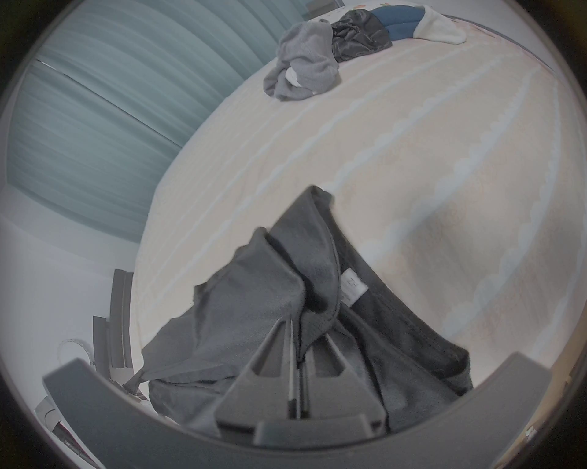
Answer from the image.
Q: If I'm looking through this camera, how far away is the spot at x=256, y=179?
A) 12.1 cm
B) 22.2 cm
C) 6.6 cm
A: B)
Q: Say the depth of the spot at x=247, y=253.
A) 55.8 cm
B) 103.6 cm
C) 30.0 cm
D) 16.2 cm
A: D)
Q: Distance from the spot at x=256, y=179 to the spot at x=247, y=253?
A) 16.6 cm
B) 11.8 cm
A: B)
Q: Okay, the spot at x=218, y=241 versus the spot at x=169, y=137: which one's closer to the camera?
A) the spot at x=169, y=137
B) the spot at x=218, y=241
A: B)
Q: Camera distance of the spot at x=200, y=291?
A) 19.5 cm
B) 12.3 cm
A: A)
